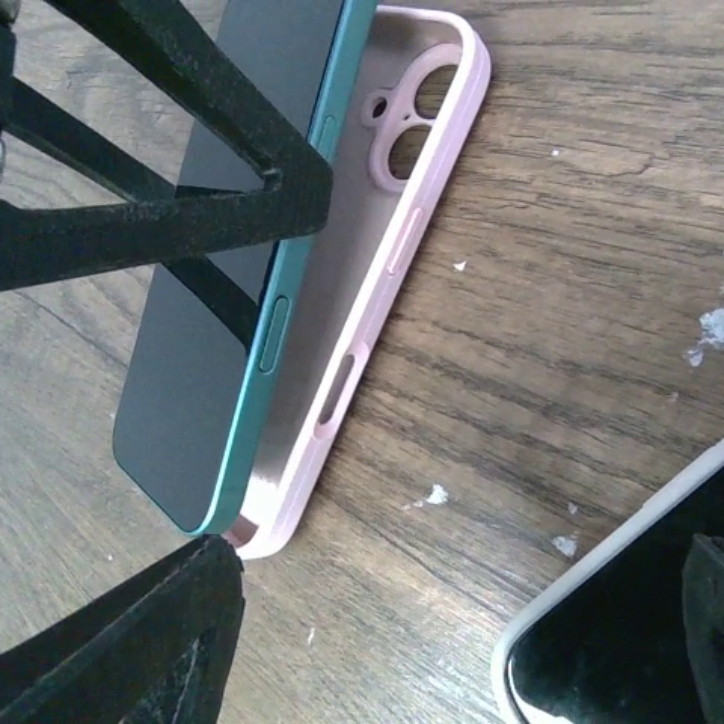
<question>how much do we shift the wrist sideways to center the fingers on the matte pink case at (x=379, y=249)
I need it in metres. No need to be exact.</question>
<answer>left 0.02 m</answer>
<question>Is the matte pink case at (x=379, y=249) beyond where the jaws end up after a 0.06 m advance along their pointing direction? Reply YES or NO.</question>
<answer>YES</answer>
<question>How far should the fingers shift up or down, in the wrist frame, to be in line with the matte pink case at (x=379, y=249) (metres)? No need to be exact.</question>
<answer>up 0.03 m</answer>
